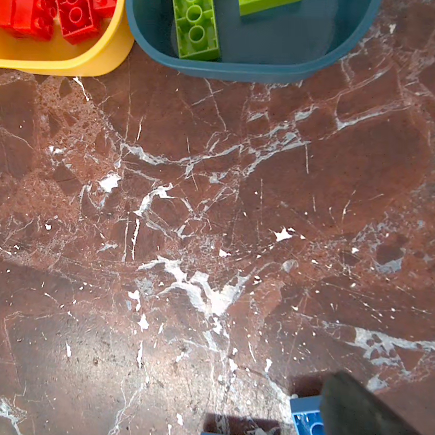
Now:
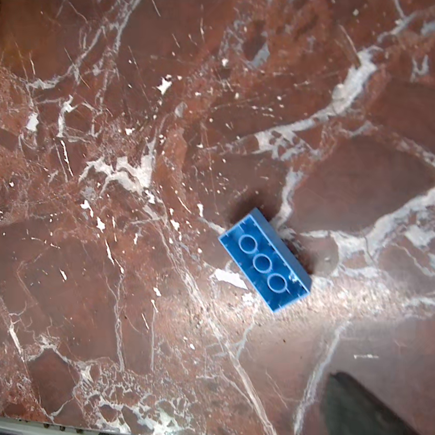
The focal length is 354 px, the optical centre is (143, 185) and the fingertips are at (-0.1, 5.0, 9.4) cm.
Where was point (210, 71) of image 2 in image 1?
[337, 250]
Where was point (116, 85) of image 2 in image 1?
[230, 204]
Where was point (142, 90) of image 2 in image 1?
[257, 226]
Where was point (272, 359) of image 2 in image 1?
out of view
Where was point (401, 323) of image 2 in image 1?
out of view
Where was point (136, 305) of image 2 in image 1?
[147, 421]
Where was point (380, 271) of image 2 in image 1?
out of view
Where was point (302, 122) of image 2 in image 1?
[405, 341]
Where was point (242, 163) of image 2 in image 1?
[331, 346]
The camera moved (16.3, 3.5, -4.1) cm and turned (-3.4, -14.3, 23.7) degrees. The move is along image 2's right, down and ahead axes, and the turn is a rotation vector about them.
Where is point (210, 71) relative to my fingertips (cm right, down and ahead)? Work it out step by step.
Same point in image 1: (337, 250)
Lens distortion: small
Corrected for the turn = (337, 250) rotated by (3.4, 14.3, -23.7) degrees = (478, 120)
Disparity in x = 478 - 210 = 268 px
Pixels from centre = 478 - 143 = 335 px
Depth = (focal length * move right - pixels from centre * move ahead) / disparity = (354 * 16.3 - 335 * (-4.1)) / 268 = (5770.2 - (-1373.5)) / 268 = 7143.7 / 268 = 26.7 cm
Right of the camera ~ 5.1 cm
Down from the camera ~ -8.0 cm
From the fingertips = (right, down, depth) - fingertips = (5.1, -8.0, 26.7) - (-0.1, 5.0, 9.4) = (5.2, -13.0, 17.3) cm
Would closing now pinch that exact spot? no
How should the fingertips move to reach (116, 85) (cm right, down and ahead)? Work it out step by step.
Same point in image 1: (230, 204)
Lens distortion: small
Corrected for the turn = (230, 204) rotated by (3.4, 14.3, -23.7) degrees = (326, 125)
Disparity in x = 326 - 116 = 210 px
Pixels from centre = 326 - 143 = 183 px
Depth = (focal length * move right - pixels from centre * move ahead) / disparity = (354 * 16.3 - 183 * (-4.1)) / 210 = (5770.2 - (-750.3)) / 210 = 6520.5 / 210 = 31.1 cm
Right of the camera ~ -2.3 cm
Down from the camera ~ -8.2 cm
From the fingertips = (right, down, depth) - fingertips = (-2.3, -8.2, 31.1) - (-0.1, 5.0, 9.4) = (-2.2, -13.2, 21.7) cm
Would closing now pinch that exact spot? no
